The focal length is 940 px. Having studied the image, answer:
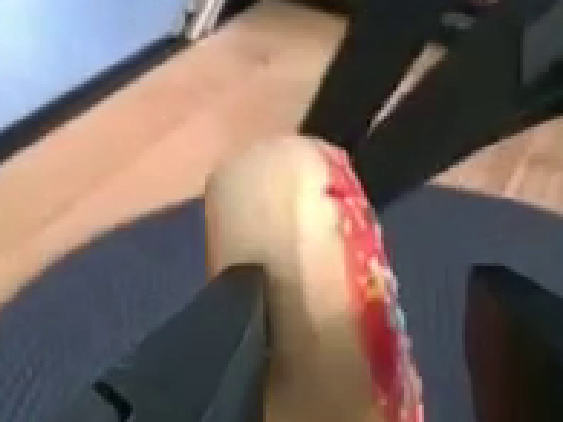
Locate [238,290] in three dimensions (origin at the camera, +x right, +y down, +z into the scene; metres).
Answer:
(-0.004, 0.008, 0.099)

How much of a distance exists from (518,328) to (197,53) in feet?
1.775

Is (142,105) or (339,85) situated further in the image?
(142,105)

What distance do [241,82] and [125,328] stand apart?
0.244 m

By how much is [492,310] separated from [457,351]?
0.309 m

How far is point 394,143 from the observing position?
14.0cm

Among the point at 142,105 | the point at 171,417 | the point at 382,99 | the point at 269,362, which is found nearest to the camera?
the point at 171,417

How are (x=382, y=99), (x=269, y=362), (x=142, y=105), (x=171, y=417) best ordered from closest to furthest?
(x=171, y=417) → (x=269, y=362) → (x=382, y=99) → (x=142, y=105)

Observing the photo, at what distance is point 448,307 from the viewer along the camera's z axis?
1.376ft

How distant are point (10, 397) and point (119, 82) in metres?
0.265

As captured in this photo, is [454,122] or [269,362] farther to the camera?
[454,122]

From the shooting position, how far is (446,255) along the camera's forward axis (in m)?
0.454

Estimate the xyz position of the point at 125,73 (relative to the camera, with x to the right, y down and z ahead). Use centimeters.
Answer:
(-9.5, -8.5, 57.4)

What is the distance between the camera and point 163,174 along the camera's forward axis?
48.4 centimetres

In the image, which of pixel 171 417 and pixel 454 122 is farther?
pixel 454 122

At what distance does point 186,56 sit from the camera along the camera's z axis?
605 millimetres

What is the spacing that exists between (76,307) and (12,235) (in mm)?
60

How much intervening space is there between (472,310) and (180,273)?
320 millimetres

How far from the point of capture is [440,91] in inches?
5.51

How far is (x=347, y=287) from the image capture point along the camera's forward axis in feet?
0.358

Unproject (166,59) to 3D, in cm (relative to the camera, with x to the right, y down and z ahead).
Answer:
(-7.3, -9.7, 59.7)

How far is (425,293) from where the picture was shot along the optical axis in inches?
16.84

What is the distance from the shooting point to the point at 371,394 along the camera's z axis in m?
0.109
